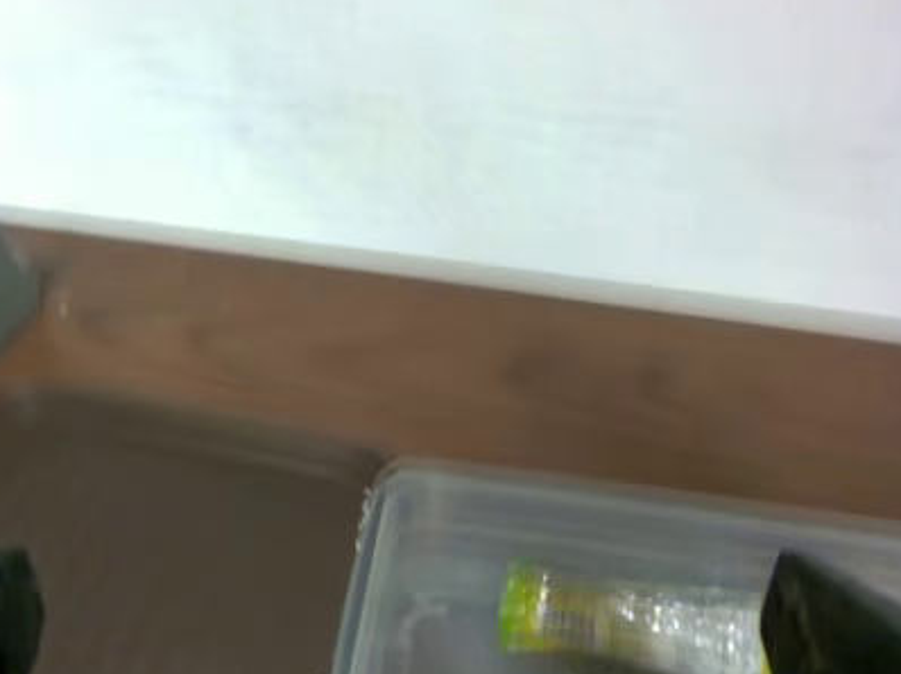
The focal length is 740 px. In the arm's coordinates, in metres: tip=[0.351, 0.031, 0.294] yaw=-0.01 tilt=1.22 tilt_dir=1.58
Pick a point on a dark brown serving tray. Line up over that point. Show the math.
Dark brown serving tray: at (179, 510)
Spot straight below the gripper: below the image
Gap right in the image ≈ -0.142 m
Gap up in the image ≈ 0.203 m
Image right, in the arm's axes = (cos(yaw), sin(yaw)) = (cos(-0.01), sin(-0.01)) = (1.000, -0.010)
Image up, in the arm's axes = (-sin(yaw), cos(yaw)) = (0.010, 1.000)
Move = gap right × image right + gap up × image up = -0.142 × (1.000, -0.010) + 0.203 × (0.010, 1.000) = (-0.140, 0.204) m
New position = tip + move = (0.351, 0.031) + (-0.140, 0.204) = (0.211, 0.235) m
Distance to move = √((-0.140)² + 0.204²) = 0.247 m
Already lined up (within 0.02 m)? 0.247 ≥ 0.02, so no
